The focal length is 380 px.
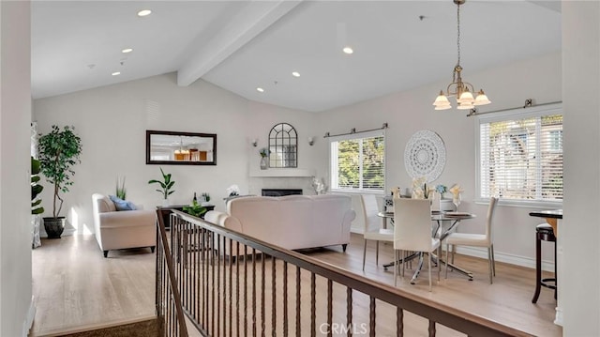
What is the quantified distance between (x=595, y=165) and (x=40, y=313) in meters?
3.93

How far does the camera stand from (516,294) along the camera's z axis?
385 cm

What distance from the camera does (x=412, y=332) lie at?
290 centimetres

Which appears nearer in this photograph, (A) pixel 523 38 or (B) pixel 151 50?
(A) pixel 523 38

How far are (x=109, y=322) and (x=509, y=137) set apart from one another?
5.23 m

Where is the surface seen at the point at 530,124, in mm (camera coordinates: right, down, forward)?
(3038, -582, 5035)

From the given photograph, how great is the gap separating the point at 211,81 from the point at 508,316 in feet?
24.3

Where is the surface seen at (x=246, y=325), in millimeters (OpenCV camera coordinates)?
(-297, 863, 2104)

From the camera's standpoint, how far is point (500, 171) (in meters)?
5.40

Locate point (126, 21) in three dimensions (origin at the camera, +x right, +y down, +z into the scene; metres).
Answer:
(-2.01, -1.70, 4.42)

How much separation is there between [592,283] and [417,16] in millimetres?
3559

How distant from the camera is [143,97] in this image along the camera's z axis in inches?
316

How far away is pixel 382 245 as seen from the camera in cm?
654

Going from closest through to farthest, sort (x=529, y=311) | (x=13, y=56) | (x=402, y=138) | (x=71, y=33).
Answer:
(x=13, y=56)
(x=529, y=311)
(x=71, y=33)
(x=402, y=138)

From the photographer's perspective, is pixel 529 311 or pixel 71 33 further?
pixel 71 33

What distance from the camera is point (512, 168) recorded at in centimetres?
526

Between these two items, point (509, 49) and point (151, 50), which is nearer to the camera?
point (509, 49)

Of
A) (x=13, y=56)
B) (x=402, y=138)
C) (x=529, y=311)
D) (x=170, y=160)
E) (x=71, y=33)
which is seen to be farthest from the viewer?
(x=170, y=160)

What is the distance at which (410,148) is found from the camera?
264 inches

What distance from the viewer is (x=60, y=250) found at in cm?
583

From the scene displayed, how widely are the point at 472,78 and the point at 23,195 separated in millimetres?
5670

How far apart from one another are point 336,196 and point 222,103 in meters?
4.27

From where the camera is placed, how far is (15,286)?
2.27m
